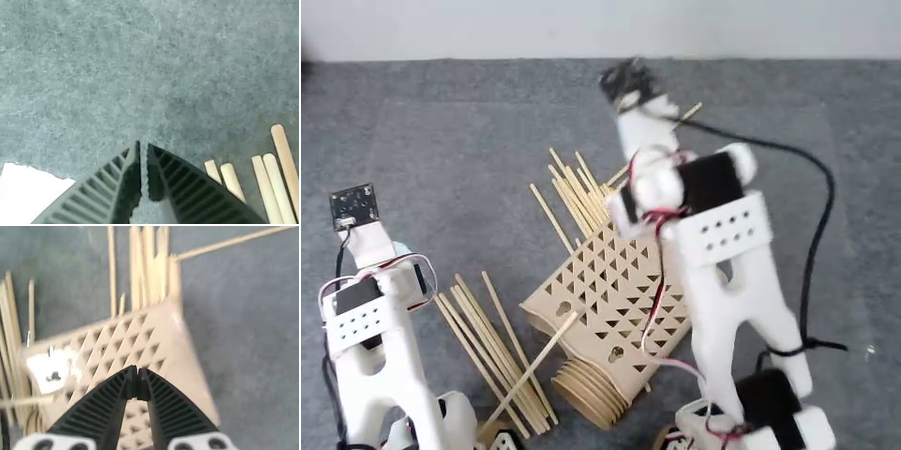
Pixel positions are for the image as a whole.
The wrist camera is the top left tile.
Euclidean distance the white paper scrap located at (17, 199) to the spot at pixel (79, 65) (millimetres):
69
further back: the spot at pixel (113, 218) or the white paper scrap located at (17, 199):
white paper scrap located at (17, 199)
the spot at pixel (226, 51) camera range (millimetres):
168
lens-to-spot at pixel (196, 212) distance (millimetres):
94
depth at the spot at pixel (54, 87) (millimetres):
175
sensor-to-spot at pixel (79, 65) distance (millimetres):
174
the spot at pixel (85, 58) range from camera (millimetres):
174
